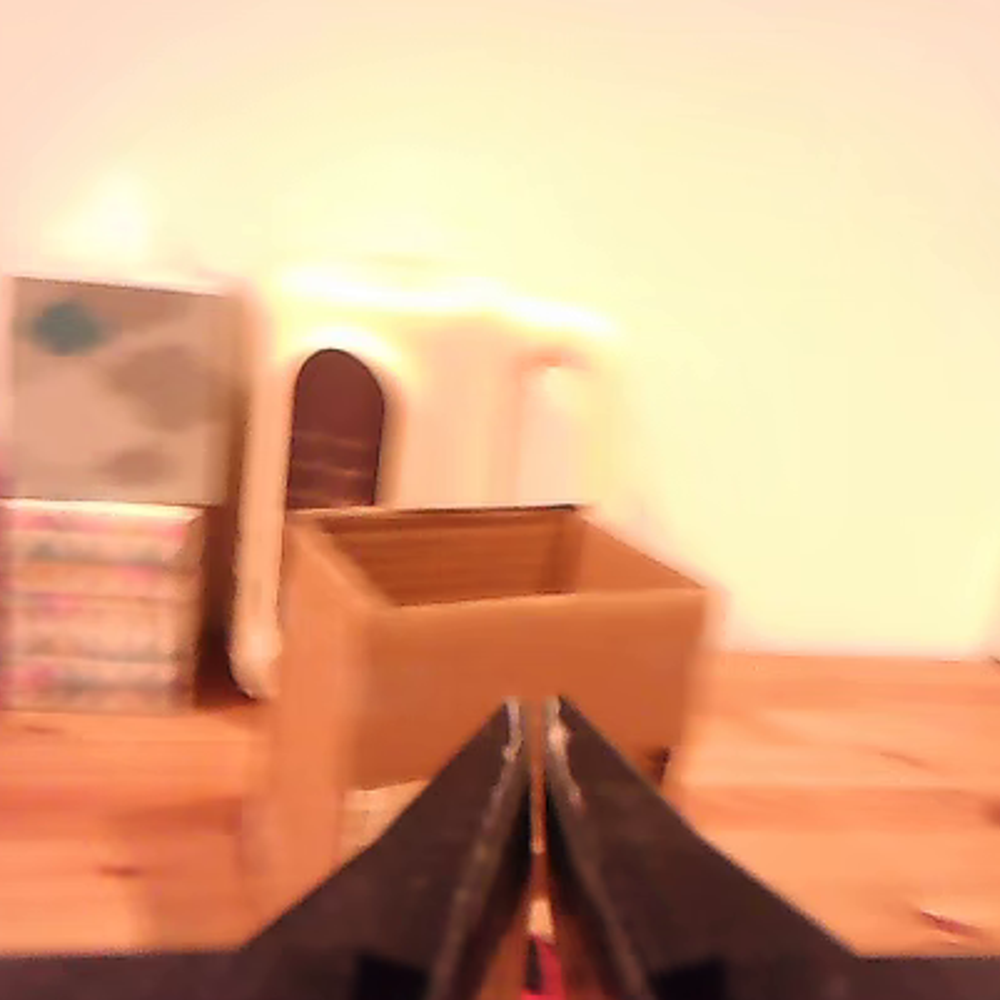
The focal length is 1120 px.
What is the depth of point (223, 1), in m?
0.65
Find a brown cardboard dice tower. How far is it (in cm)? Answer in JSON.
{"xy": [422, 614], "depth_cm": 41.0}
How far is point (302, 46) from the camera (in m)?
0.67
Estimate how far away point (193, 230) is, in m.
0.69
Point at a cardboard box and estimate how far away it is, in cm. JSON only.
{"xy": [123, 370], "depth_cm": 61.4}
